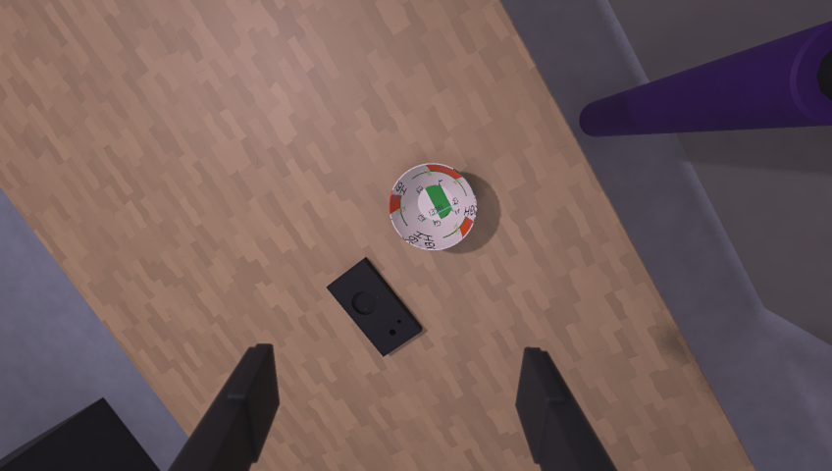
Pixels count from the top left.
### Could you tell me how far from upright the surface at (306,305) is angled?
90°

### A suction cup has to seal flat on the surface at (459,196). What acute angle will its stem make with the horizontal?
37°

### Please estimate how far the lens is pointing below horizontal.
75°

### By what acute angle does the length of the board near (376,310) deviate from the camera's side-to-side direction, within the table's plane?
52°

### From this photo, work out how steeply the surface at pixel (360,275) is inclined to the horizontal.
0°

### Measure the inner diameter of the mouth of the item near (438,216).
3 in

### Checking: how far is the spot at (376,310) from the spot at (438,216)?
5 in

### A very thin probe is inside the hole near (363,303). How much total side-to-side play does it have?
1 in

